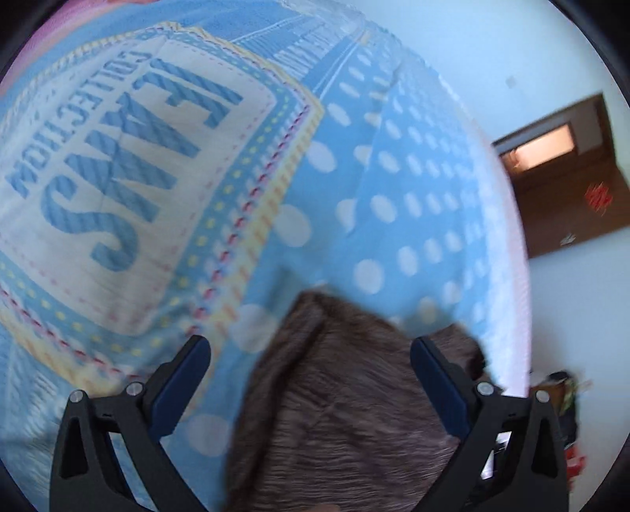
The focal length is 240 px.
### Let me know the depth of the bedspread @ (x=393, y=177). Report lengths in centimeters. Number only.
24.3

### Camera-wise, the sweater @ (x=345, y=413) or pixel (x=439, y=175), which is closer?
sweater @ (x=345, y=413)

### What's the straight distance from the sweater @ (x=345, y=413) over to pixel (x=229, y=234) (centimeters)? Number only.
14.1

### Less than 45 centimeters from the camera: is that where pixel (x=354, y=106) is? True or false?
True

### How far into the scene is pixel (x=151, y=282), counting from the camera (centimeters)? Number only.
11.0

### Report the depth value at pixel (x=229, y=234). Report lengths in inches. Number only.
5.4

